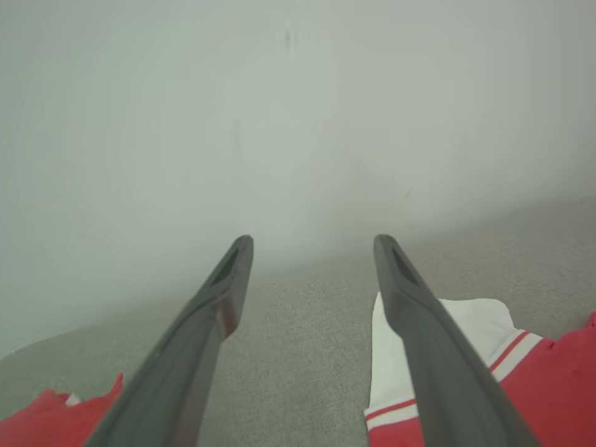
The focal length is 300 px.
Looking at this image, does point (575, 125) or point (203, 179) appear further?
point (575, 125)

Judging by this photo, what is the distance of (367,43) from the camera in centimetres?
40.1

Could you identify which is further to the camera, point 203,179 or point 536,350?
point 203,179

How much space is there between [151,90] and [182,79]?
3.9cm

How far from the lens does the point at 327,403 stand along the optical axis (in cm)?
22.6

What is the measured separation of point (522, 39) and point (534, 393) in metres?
0.509

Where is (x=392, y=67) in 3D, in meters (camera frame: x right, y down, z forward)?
(0.133, -0.219, 0.422)

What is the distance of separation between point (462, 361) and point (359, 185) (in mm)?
444

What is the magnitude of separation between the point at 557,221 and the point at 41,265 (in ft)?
2.502

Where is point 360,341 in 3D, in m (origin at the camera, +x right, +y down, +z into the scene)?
(0.058, 0.110, 0.272)

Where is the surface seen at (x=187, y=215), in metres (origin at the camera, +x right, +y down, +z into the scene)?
(-0.161, -0.011, 0.447)

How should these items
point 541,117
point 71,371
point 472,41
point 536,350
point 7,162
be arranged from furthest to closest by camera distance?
1. point 541,117
2. point 472,41
3. point 7,162
4. point 71,371
5. point 536,350

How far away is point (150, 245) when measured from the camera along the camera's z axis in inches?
17.89

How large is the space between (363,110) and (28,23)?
40.1cm

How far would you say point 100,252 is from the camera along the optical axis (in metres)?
0.440

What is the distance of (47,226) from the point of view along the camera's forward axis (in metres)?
0.409

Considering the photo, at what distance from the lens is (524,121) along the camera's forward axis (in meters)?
0.513

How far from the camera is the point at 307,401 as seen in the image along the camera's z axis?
22.9 centimetres

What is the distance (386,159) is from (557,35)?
13.40 inches

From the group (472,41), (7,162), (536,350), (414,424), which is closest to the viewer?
(414,424)

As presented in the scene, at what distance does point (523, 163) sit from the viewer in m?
0.555

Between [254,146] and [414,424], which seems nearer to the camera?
[414,424]

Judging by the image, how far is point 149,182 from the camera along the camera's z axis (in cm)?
41.5
